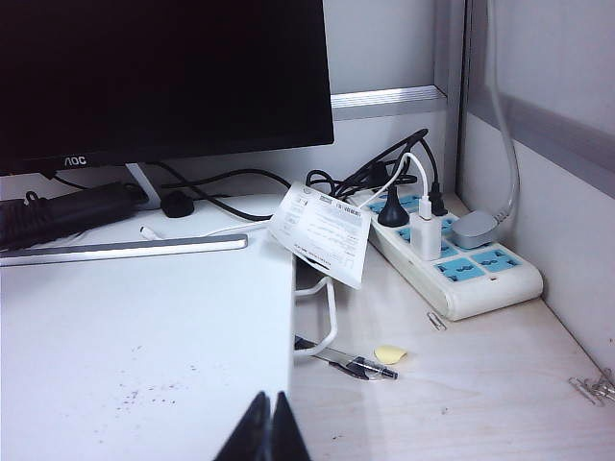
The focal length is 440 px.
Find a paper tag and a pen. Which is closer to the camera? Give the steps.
Paper tag: at (322, 233), depth ≈ 47.3 cm
Pen: at (351, 363), depth ≈ 36.9 cm
Compare the depths: 36.9 < 47.3
Closer: pen
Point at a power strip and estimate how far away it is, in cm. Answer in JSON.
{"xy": [452, 260], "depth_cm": 43.7}
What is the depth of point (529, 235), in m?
0.450
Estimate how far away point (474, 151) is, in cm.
59.2
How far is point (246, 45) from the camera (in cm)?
41.2
